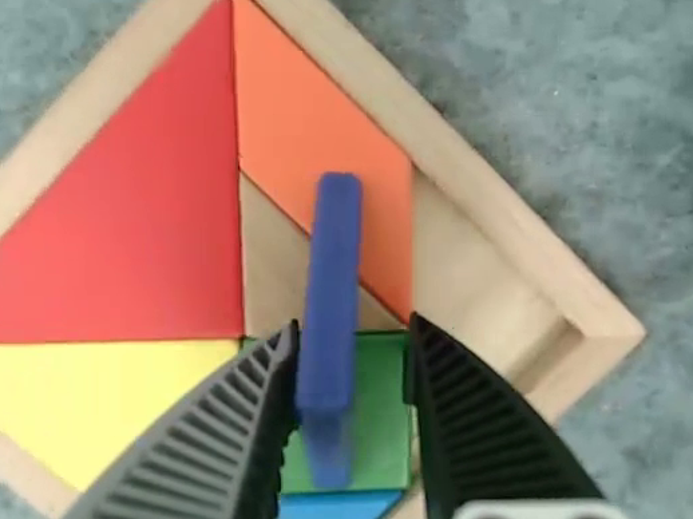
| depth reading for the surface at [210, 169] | 4.5 inches |
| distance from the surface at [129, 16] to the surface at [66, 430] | 3.2 inches |
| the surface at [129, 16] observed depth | 4.5 inches |
